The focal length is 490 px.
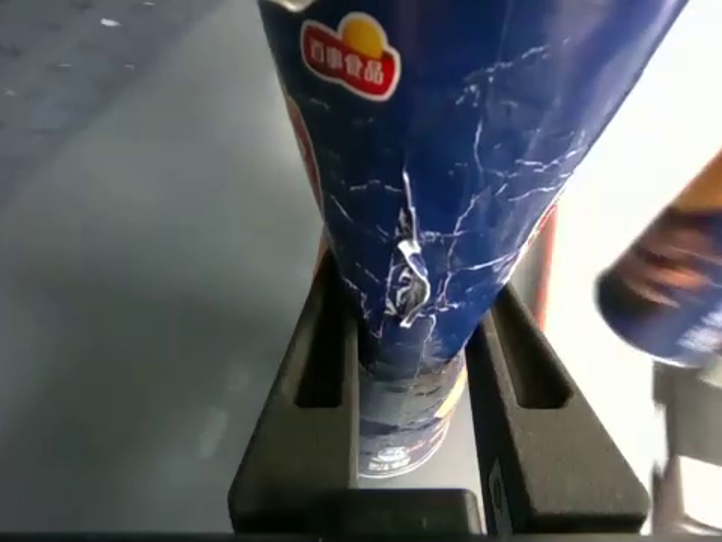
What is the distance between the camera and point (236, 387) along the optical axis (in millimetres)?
230

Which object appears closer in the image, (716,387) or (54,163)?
(54,163)

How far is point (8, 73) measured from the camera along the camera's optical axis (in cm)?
25.2

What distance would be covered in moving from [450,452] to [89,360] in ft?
0.557

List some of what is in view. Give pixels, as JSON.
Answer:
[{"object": "can", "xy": [415, 226]}]

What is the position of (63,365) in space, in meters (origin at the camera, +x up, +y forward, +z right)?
(-0.042, 0.222, -0.133)

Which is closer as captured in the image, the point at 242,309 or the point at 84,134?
the point at 242,309

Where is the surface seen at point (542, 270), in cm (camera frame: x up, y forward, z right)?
(0.0, 30.1, 11.1)

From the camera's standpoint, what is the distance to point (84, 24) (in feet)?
0.954

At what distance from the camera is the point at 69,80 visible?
0.292 meters

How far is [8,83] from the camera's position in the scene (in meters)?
0.254

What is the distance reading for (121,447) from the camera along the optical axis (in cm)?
20.7

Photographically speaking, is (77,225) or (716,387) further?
(716,387)

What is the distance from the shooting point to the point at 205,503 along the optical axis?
0.201 meters

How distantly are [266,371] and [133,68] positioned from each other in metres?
0.240

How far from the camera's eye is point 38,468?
19.8cm

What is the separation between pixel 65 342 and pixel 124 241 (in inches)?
2.38

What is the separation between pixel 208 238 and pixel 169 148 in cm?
7.6
